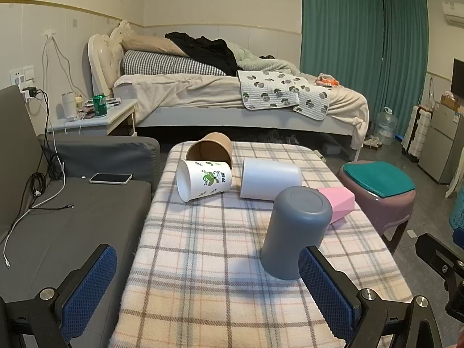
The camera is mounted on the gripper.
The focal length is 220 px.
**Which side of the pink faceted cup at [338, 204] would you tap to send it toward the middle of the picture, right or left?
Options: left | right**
right

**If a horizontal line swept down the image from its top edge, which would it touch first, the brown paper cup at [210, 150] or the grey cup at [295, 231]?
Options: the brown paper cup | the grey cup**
the brown paper cup

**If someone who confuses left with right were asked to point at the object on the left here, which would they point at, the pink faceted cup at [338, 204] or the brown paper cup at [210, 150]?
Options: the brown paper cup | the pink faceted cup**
the pink faceted cup

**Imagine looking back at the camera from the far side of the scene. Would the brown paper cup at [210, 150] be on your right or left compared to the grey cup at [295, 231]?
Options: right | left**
right

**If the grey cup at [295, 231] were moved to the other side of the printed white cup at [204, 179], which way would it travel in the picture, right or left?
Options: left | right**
left

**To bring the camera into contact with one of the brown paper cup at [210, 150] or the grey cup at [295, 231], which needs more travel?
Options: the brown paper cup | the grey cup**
the brown paper cup

